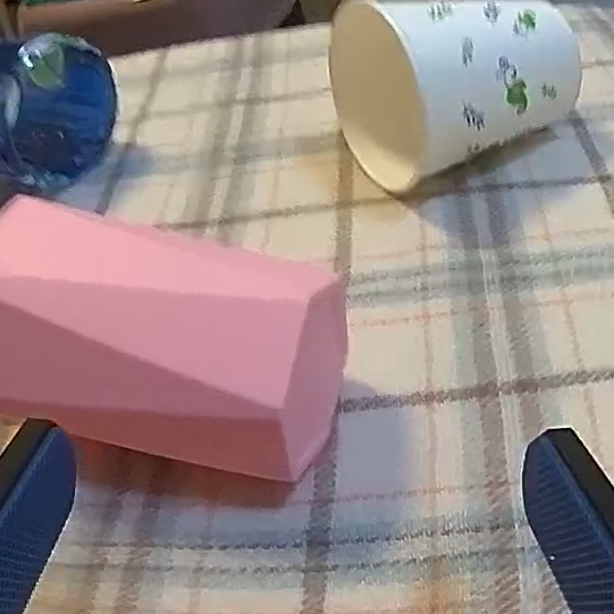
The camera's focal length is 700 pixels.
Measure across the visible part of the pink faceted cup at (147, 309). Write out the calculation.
Real size ≈ 5.6 cm
Edges: (115, 446), (166, 231)
Size in pixels = √((166 - 115)² + (446 - 231)²) = 221 px
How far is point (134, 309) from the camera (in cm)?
15.7
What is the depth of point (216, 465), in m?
0.165
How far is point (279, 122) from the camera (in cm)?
32.1
